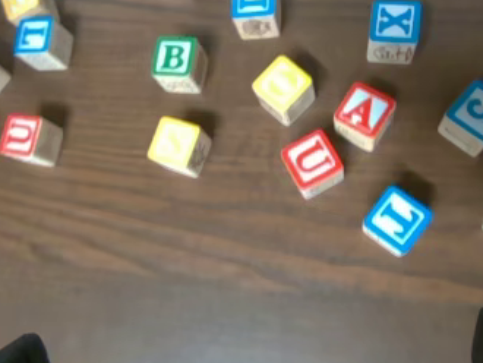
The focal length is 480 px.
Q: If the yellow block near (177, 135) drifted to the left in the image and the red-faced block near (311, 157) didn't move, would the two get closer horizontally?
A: No
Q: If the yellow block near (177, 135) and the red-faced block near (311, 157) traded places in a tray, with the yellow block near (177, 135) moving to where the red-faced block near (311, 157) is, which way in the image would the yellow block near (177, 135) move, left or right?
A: Right
